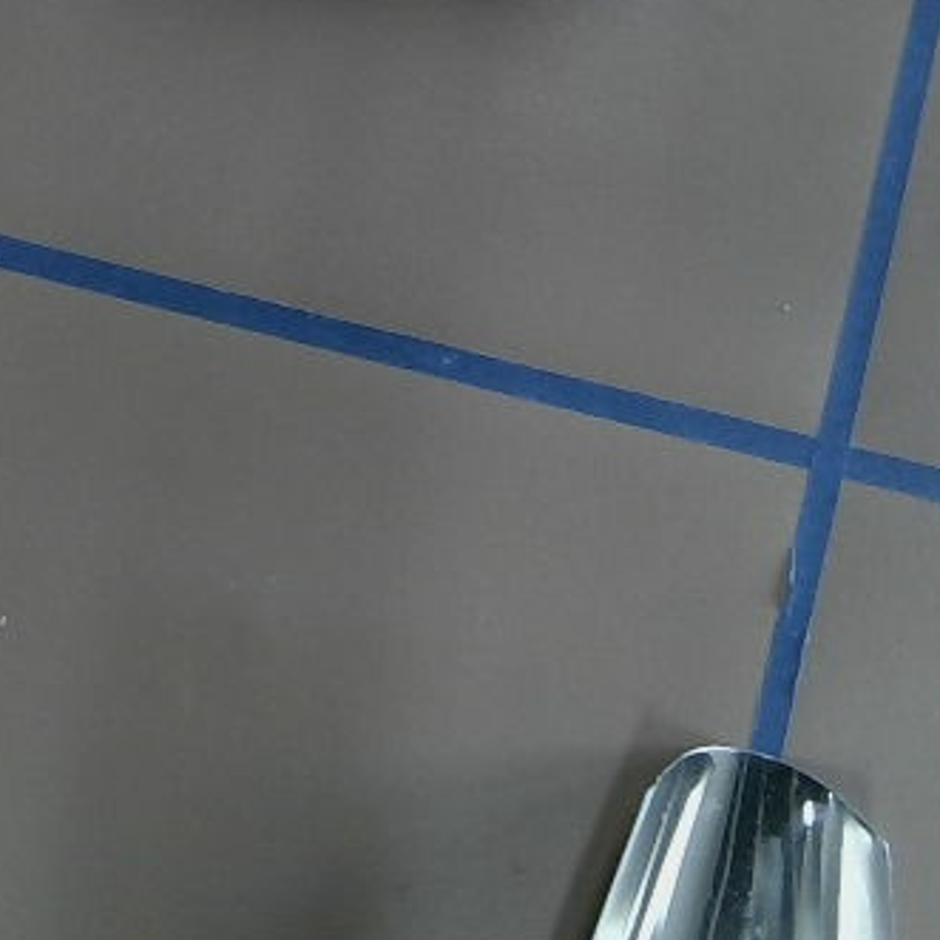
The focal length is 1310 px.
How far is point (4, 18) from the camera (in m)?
0.406
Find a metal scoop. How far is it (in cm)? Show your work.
Position in the image: (742, 935)
Opposite edges: (609, 897), (887, 897)
Size in the image = 887 − 609 = 278 px
True size ≈ 8.1 cm
Depth = focal length × true size ÷ size in the image = 1310 × 8.1 ÷ 278 = 38.2 cm
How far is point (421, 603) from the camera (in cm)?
38.9
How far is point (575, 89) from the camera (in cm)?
40.8
